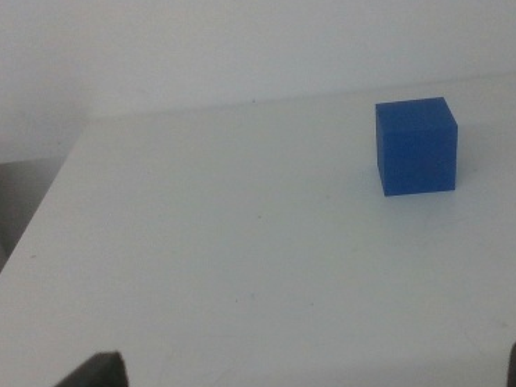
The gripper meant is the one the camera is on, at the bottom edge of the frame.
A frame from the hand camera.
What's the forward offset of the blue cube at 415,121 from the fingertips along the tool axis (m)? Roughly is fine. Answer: 0.32 metres
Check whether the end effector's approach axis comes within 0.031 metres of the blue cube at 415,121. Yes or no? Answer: no
